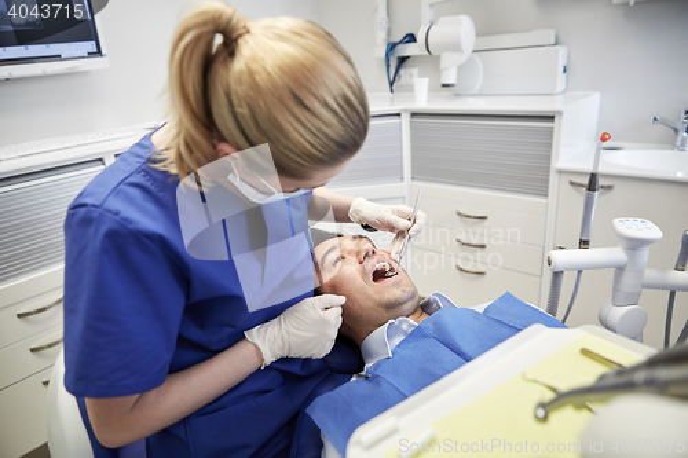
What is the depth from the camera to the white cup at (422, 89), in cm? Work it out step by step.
Opposite edges: (421, 77), (421, 104)
Real size across the view ~ 13.6 cm
Size in the image = 104 - 77 = 27 px
Focal length ~ 430 px
Distance from the camera = focal length * real size / size in the image = 430 * 13.6 / 27 = 216.6 cm
